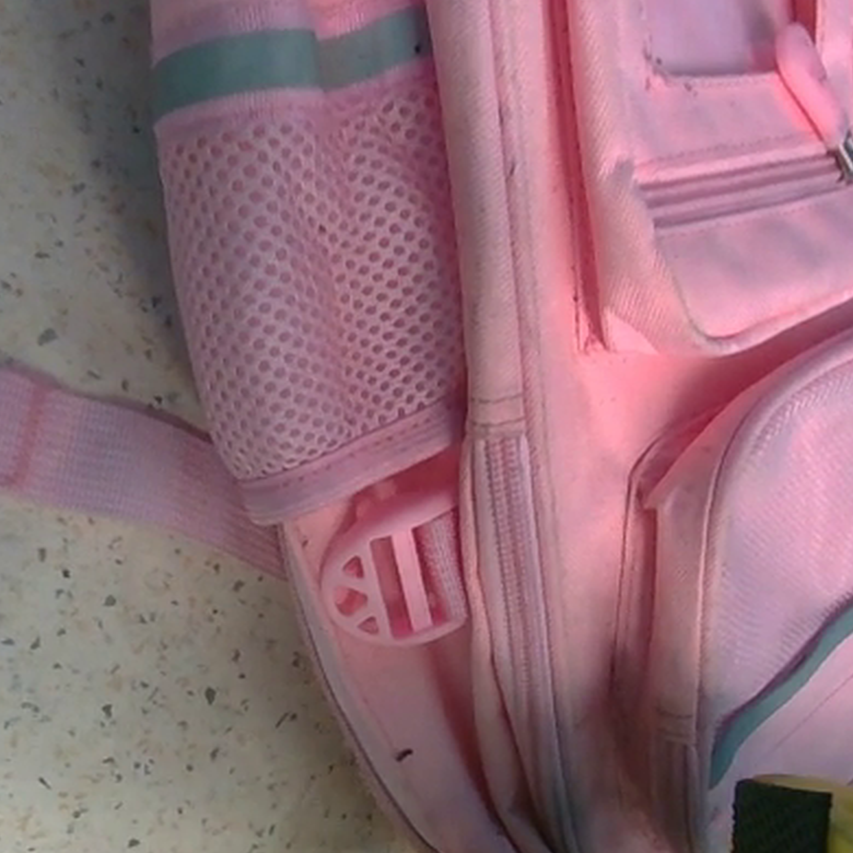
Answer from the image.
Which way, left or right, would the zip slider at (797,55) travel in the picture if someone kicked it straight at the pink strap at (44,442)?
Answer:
Left.
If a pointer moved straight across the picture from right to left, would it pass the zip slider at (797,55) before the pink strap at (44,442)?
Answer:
Yes.
